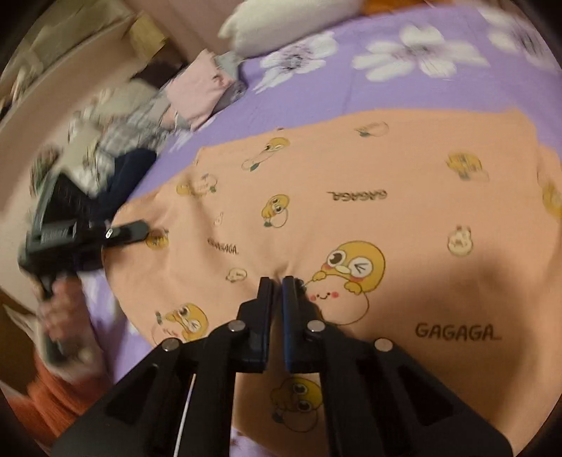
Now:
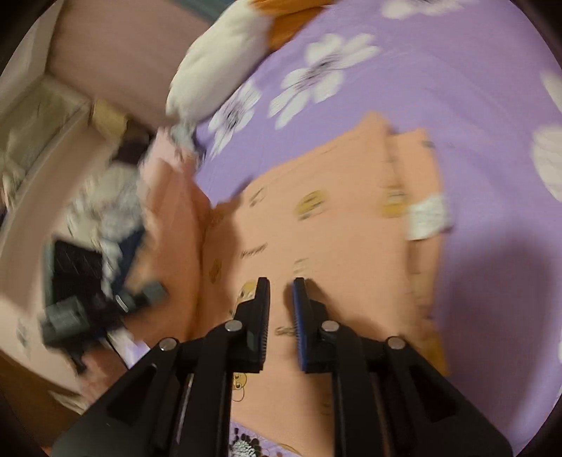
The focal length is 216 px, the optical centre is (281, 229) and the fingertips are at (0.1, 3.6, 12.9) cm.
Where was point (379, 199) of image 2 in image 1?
[540, 193]
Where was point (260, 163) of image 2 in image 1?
[348, 104]
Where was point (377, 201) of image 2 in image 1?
[537, 194]
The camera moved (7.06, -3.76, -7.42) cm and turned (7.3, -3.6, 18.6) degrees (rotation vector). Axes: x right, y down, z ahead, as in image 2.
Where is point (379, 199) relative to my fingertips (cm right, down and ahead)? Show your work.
Match in image 1: (540, 193)
Lens distortion: too large to triangulate
Depth ≈ 11.8 cm
Right of the camera ≈ 5.8 cm
Down from the camera ≈ -1.8 cm
From the fingertips = (right, down, depth) − fingertips = (5.8, -1.8, 11.8) − (0.1, 3.6, 12.9) = (5.7, -5.4, -1.1) cm
Would closing now pinch that exact spot? no
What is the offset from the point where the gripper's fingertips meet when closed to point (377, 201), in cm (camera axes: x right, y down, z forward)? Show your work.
Match in image 1: (537, 194)
Lens distortion: too large to triangulate
Depth ≈ 11.9 cm
Right of the camera ≈ 5.7 cm
Down from the camera ≈ -1.7 cm
From the fingertips = (right, down, depth) − fingertips = (5.7, -1.7, 11.9) − (0.1, 3.6, 12.9) = (5.6, -5.3, -1.0) cm
Would closing now pinch that exact spot? no
